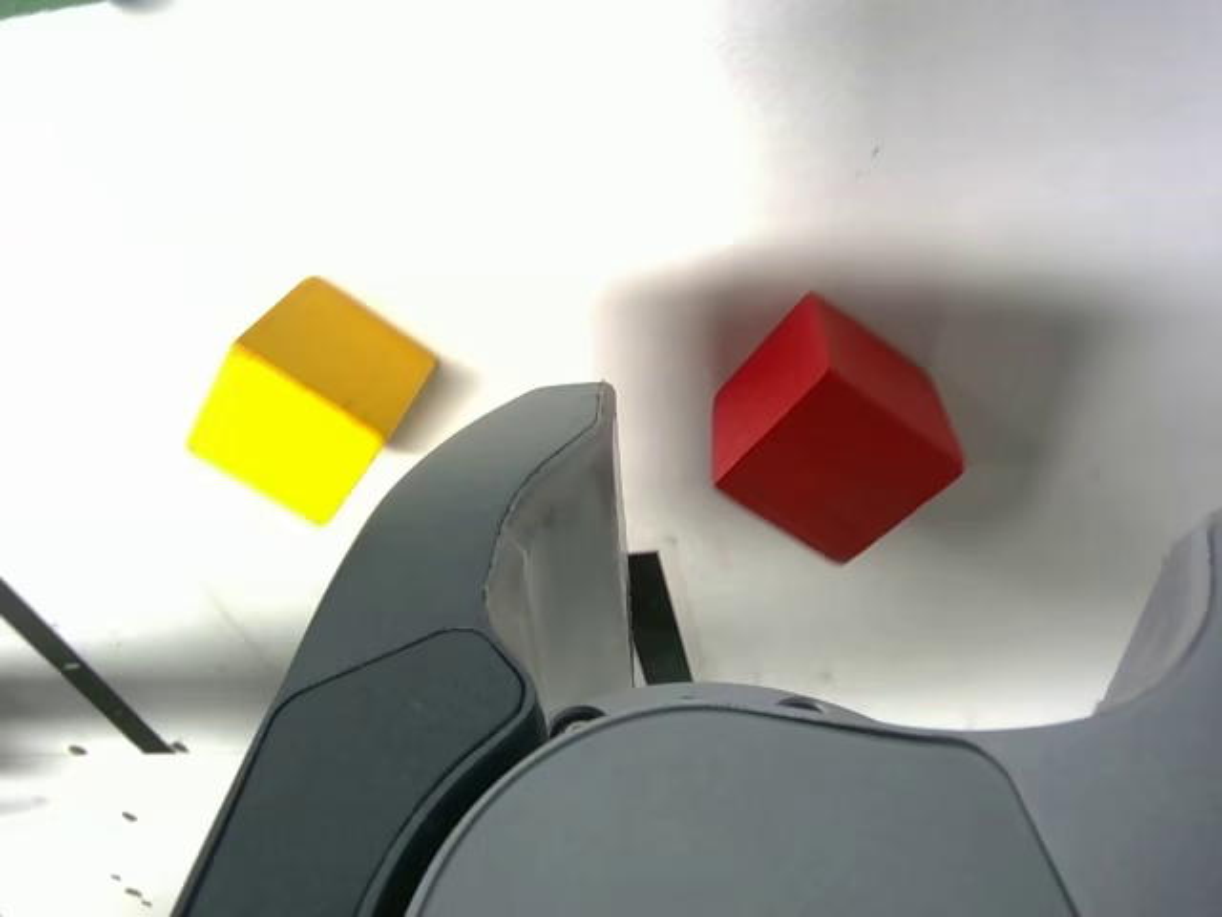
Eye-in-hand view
Width of the red cube @ (x=835, y=423) please. In millimetres, please. Just the number.
Answer:
55
